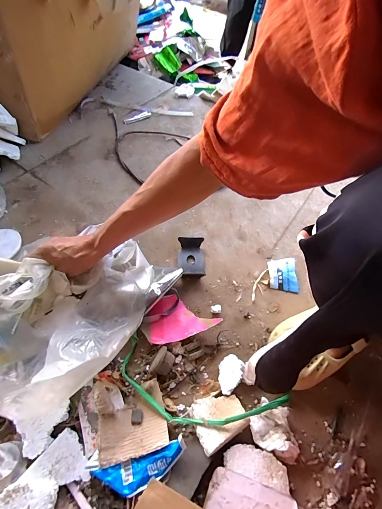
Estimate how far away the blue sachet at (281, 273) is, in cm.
53.7
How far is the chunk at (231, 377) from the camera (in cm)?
42.1
